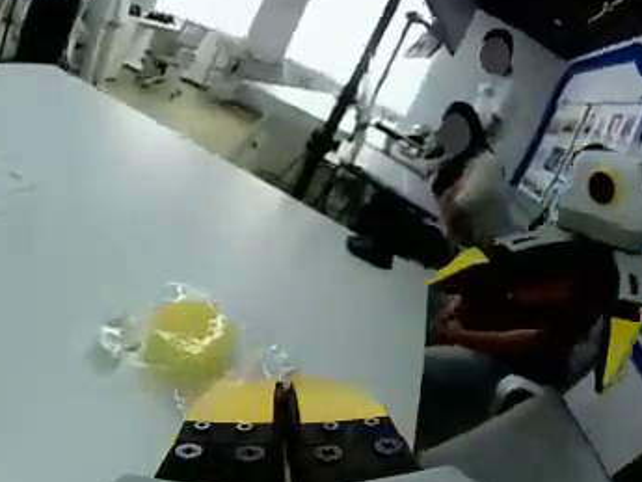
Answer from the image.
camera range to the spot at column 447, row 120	1.865 metres
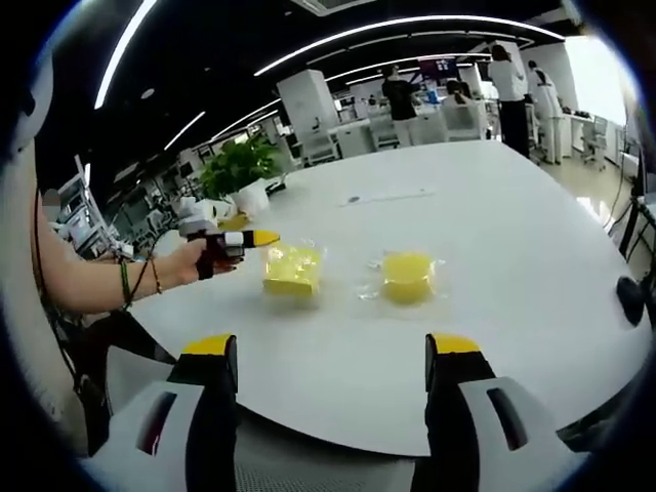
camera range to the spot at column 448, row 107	1.802 metres
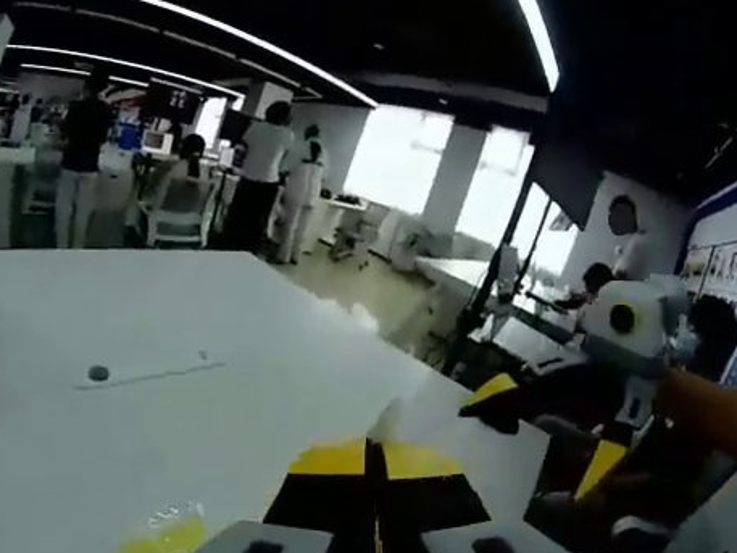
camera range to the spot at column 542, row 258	4.181 metres
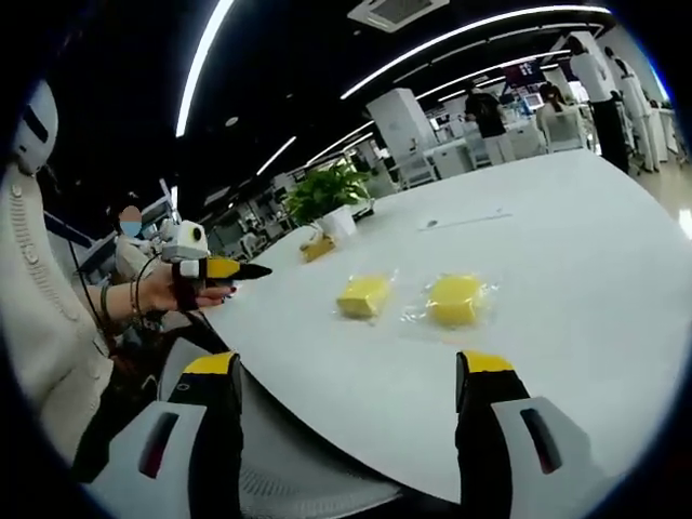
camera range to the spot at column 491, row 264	0.357 metres
